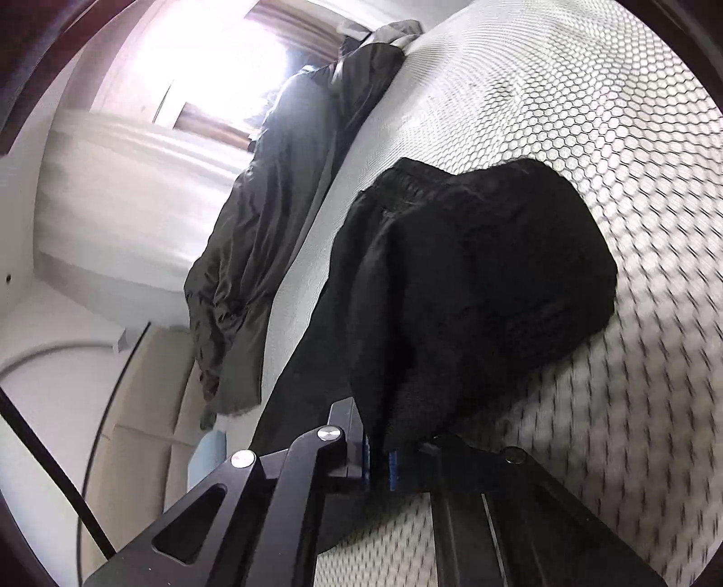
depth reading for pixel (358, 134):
30.4 inches
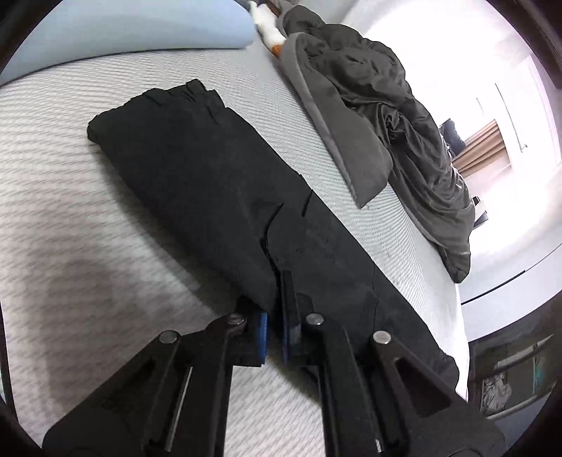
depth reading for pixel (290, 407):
5.3 inches
